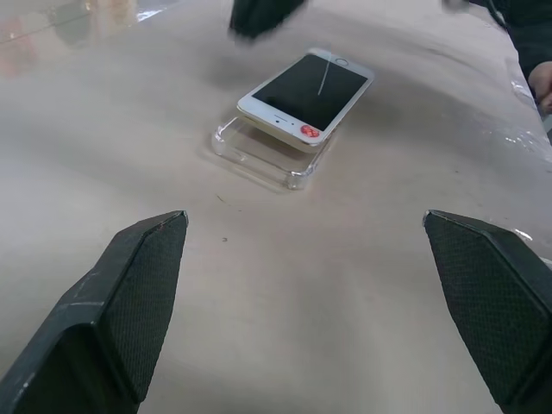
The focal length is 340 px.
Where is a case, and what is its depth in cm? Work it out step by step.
Pixel: (261, 155)
Endpoints: (212, 144), (318, 162)
Apparent span = √((318 - 212)² + (162 - 144)²) = 108 px
True span ≈ 6.1 cm
Depth = focal length × true span / apparent span = 340 × 6.1 / 108 = 19.2 cm
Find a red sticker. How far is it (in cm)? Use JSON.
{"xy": [309, 131], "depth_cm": 19.5}
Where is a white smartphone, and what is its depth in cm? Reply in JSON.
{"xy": [299, 105], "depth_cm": 21.0}
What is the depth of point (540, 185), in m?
0.222
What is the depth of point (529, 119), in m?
0.290
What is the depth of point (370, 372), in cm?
11.9
